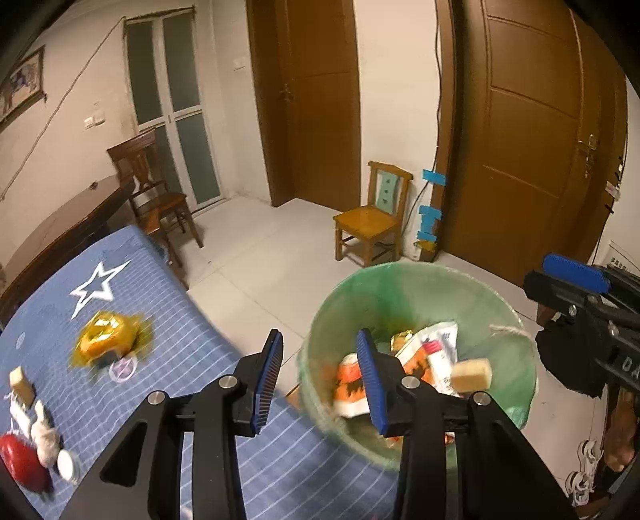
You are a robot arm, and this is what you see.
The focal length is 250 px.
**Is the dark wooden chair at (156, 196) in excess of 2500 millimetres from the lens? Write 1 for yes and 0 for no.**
0

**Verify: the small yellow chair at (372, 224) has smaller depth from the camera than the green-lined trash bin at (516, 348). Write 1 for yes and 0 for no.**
0

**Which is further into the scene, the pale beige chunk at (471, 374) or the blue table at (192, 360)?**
The pale beige chunk lies farther out.

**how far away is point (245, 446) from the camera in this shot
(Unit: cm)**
13.3 centimetres.

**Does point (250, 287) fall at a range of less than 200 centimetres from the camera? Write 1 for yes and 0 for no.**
1

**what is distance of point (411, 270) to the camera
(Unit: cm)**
28.0 centimetres from the camera.

